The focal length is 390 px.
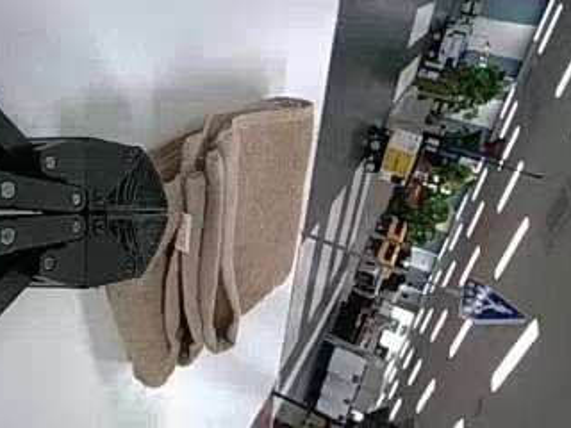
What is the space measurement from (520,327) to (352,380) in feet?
14.521

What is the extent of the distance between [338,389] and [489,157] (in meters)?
5.764

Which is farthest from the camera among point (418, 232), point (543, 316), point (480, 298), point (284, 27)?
point (418, 232)

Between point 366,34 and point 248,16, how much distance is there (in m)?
3.915

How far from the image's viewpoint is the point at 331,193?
4.602m

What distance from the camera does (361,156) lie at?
552.7 centimetres

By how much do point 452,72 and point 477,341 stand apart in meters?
5.696

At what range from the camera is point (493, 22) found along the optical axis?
1286.9 centimetres

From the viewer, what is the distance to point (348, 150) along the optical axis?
4.729 meters

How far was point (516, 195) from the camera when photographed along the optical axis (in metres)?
7.755

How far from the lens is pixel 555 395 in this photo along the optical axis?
355.3 centimetres

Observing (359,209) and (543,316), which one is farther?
(359,209)

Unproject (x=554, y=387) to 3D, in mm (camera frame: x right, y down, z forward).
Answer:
(2586, 1677, 3618)

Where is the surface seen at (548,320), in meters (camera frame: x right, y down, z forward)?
(2.957, 1.193, 4.225)

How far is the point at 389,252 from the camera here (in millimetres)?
8961

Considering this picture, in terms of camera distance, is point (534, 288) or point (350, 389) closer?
point (534, 288)

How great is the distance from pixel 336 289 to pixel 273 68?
7421 millimetres

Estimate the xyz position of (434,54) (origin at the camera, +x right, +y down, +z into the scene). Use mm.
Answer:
(3335, -3578, 8493)

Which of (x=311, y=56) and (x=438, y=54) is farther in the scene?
(x=438, y=54)

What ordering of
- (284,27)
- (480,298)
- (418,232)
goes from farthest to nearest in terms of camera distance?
(418,232)
(480,298)
(284,27)

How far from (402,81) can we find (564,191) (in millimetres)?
3141

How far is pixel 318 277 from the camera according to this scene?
218.32 inches

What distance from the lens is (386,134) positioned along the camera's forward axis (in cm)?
578.9
